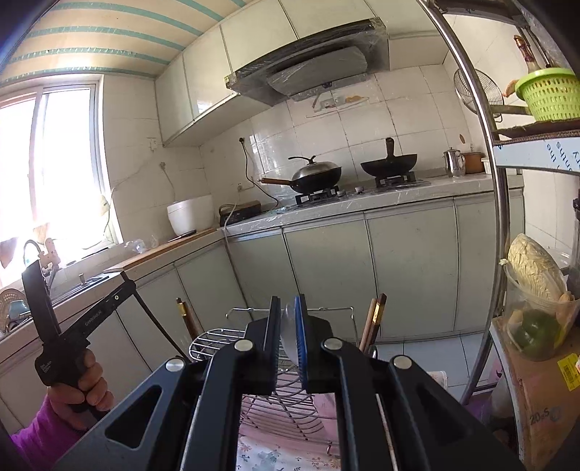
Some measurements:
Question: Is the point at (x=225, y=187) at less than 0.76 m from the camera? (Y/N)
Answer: N

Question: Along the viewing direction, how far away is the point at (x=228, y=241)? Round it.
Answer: Maybe 122 cm.

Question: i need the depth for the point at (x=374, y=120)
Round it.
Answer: Somewhere near 117 cm.

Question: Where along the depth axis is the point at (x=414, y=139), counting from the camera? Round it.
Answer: It's about 111 cm away.

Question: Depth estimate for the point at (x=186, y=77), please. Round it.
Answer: I'd estimate 116 cm.

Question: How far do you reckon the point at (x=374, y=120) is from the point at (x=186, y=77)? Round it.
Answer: Around 137 cm.

